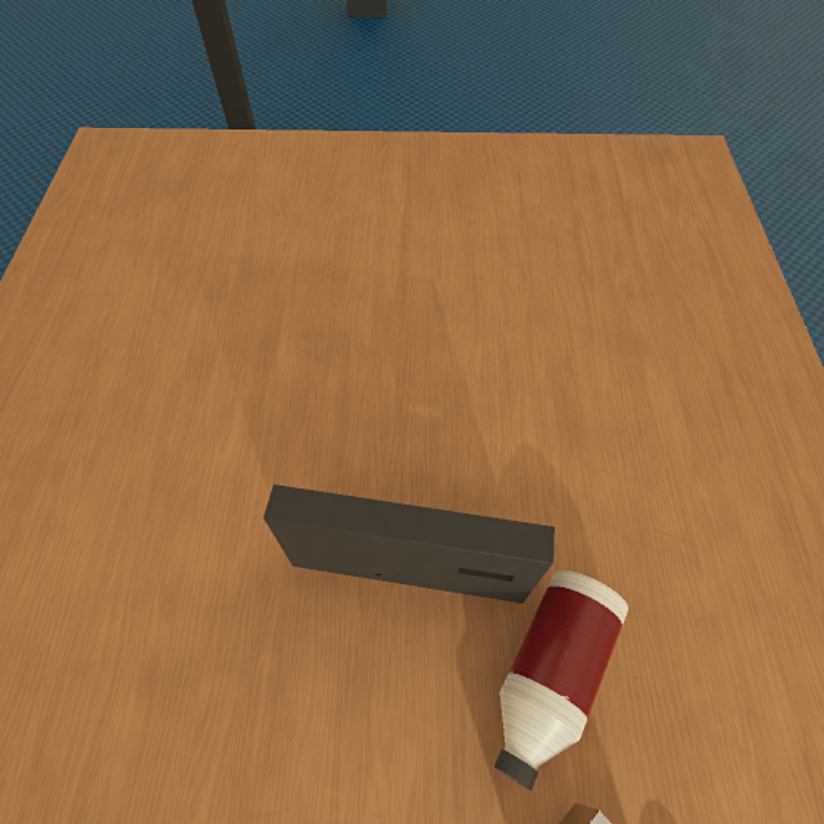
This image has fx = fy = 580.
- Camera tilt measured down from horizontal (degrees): 59 degrees
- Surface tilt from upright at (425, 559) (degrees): 0 degrees
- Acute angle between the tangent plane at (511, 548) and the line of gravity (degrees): 89 degrees
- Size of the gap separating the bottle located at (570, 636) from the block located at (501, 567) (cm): 1.0 centimeters
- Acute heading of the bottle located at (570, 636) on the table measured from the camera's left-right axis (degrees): 60 degrees
